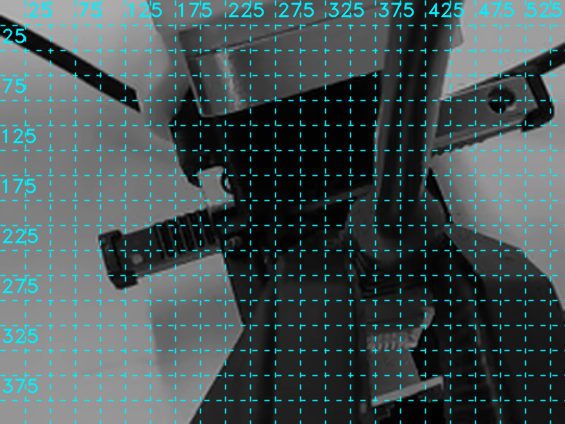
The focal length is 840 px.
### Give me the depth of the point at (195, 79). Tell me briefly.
The point at (195, 79) sits 5.7 in from the camera.

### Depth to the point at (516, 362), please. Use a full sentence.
The point at (516, 362) has a depth from the camera of 2.7 in.

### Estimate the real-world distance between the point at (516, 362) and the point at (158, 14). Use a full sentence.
The estimated distance from the point at (158, 14) to the point at (516, 362) is 3.5 in.

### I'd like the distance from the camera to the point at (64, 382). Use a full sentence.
From where the picture was taken, the point at (64, 382) is about 8.9 in away.

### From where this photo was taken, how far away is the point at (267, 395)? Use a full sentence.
Relative to the camera, the point at (267, 395) sits at a depth of 2.7 in.

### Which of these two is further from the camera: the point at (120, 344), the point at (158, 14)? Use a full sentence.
Of the point at (120, 344) and the point at (158, 14), the one sitting further away is the point at (120, 344).

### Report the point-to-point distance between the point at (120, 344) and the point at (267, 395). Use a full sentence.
Going straight from the point at (120, 344) to the point at (267, 395) covers 6.6 in.

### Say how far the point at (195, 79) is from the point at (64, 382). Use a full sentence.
From the point at (195, 79) to the point at (64, 382) it is 4.5 in.

